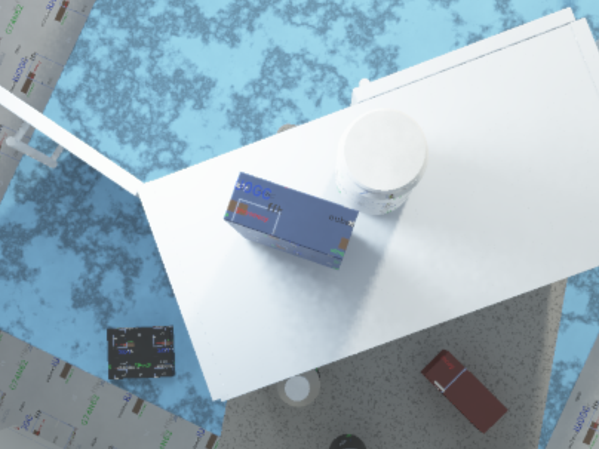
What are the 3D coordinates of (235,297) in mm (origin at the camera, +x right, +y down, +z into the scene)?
(-61, 68, 794)

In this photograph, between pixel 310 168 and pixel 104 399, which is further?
pixel 104 399

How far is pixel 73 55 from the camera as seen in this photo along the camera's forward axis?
1.237 meters

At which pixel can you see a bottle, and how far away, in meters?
(300, 388), 1.027 meters

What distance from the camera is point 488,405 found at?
1.117 m

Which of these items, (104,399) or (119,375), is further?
(104,399)

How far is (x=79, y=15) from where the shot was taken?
1.883 m

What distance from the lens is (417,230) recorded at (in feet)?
2.610

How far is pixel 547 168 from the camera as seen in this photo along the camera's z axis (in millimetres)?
798

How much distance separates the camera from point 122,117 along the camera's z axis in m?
1.225

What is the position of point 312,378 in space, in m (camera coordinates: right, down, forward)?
(0.016, 0.193, 1.059)

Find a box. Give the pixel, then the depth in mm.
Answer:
(141, 351), 1162 mm

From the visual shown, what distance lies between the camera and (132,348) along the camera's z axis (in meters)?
1.162

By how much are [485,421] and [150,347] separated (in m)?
0.460

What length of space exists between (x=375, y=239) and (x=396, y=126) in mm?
155

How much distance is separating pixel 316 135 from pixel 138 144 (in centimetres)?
48.3

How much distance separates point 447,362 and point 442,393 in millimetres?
46

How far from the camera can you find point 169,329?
3.819 feet
